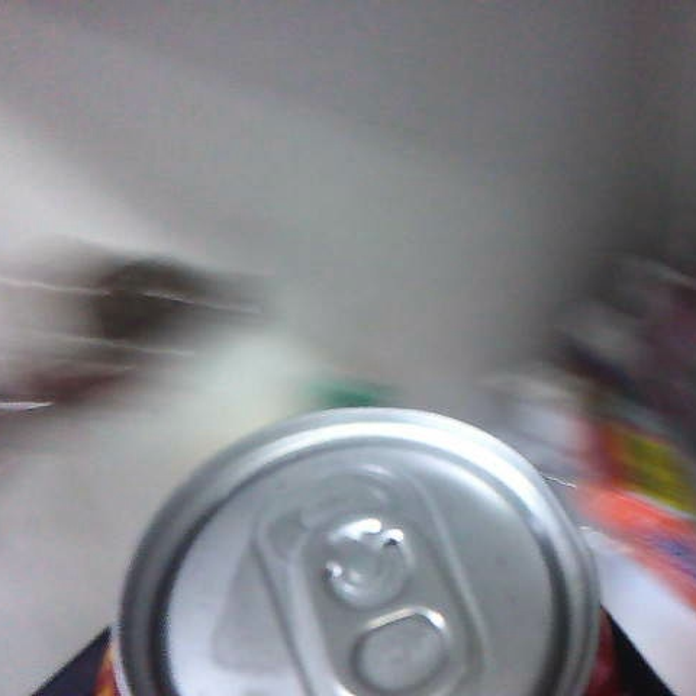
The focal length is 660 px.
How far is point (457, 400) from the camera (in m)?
0.390
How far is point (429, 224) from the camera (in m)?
0.345
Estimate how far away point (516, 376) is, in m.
0.450
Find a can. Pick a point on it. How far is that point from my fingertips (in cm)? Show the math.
Where the fingertips would meet: pixel (373, 602), depth ≈ 9.6 cm
Can: pixel (363, 551), depth ≈ 8.5 cm
Forward = object depth − fingertip depth = 8.5 − 9.6 = -1.1 cm
Right of the fingertips ≈ 0.0 cm
Down from the fingertips ≈ -1.1 cm
Straight-line distance = √(forward² + right² + down²) = √((-1.1)² + 0.0² + (-1.1)²) = 1.6 cm
